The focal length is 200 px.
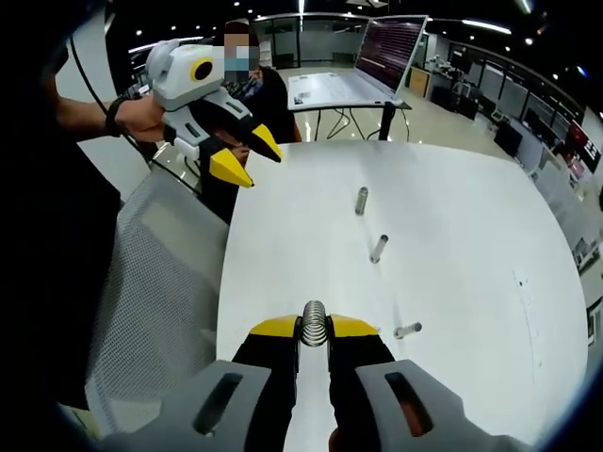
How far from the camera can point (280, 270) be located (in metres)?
0.29

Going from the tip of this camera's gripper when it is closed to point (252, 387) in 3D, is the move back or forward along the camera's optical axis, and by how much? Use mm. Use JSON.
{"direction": "back", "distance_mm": 80}

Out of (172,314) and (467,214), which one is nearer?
(172,314)

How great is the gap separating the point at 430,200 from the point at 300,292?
1.068 ft

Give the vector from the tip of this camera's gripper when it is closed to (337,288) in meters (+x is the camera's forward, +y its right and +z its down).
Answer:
(0.145, 0.036, 0.020)

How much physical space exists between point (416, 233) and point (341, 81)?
1.555 ft

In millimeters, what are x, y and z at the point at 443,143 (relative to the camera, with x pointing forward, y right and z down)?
(2041, 1793, -1160)

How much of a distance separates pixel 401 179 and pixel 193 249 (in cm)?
43.6

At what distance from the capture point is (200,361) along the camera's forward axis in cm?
21.7

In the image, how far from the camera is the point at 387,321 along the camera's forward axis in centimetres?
23.6

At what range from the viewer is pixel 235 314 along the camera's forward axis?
251mm

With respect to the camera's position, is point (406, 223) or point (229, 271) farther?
point (406, 223)

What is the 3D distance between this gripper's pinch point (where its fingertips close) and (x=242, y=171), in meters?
0.14

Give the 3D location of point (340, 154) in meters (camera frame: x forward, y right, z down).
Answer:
(0.466, 0.078, -0.187)

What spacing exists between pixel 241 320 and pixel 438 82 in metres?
5.22

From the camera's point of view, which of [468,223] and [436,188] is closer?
[468,223]

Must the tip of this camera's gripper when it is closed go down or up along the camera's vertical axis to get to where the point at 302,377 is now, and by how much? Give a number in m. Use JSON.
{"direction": "down", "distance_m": 0.120}

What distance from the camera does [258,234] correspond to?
332 mm

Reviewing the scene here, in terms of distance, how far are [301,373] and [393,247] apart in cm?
23.4

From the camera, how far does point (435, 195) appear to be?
37.6 centimetres

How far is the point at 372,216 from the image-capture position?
346 mm

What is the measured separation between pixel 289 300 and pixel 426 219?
0.944 feet

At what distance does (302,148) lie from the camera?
0.49 meters

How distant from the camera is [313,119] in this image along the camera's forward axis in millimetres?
2387

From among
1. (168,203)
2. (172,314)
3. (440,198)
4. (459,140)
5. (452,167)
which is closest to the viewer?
(172,314)

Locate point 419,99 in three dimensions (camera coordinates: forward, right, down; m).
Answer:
(3.356, 2.563, -3.038)

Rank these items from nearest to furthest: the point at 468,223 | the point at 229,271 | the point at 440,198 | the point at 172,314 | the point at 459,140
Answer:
the point at 172,314 < the point at 229,271 < the point at 468,223 < the point at 440,198 < the point at 459,140
